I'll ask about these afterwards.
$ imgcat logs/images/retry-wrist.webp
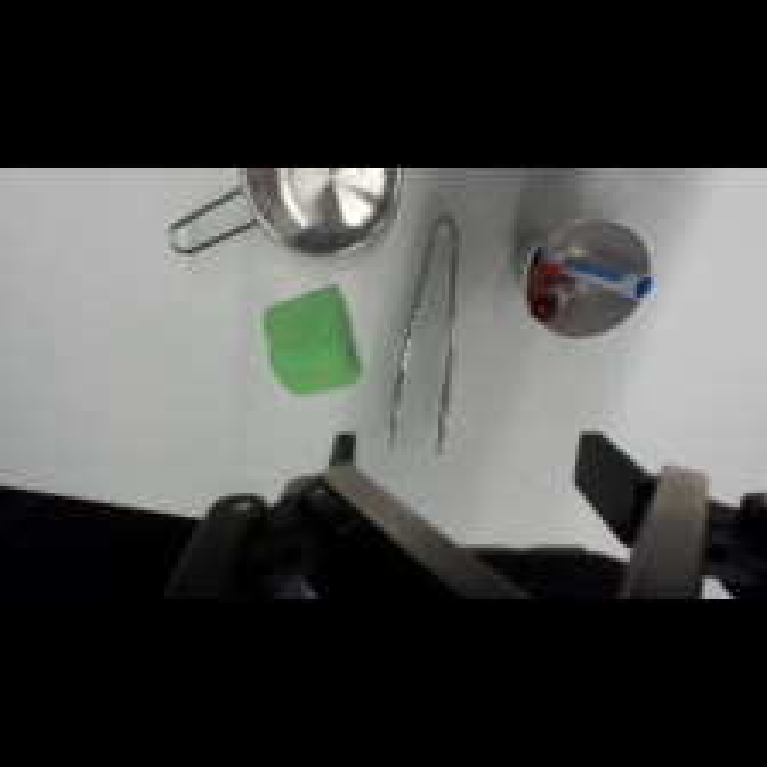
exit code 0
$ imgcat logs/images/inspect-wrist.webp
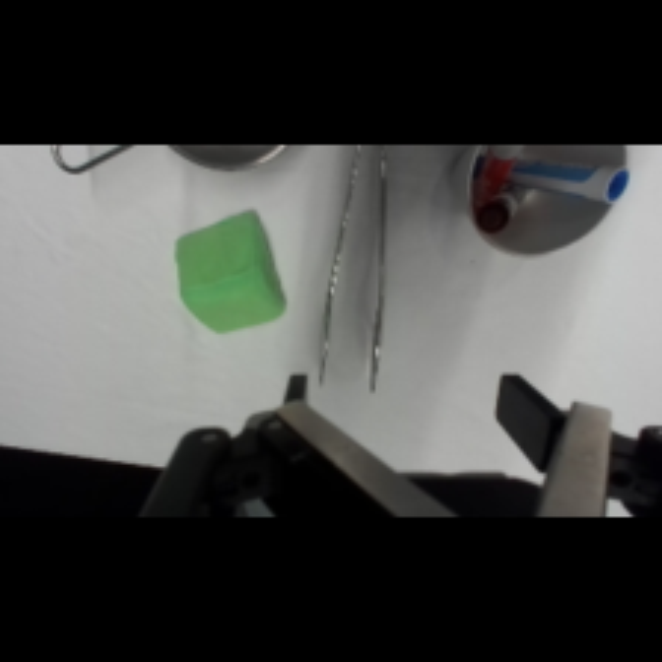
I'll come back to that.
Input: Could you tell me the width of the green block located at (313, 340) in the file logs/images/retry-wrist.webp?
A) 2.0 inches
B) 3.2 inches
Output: B) 3.2 inches
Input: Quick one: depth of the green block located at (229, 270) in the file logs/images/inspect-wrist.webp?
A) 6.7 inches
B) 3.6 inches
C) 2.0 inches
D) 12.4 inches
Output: D) 12.4 inches
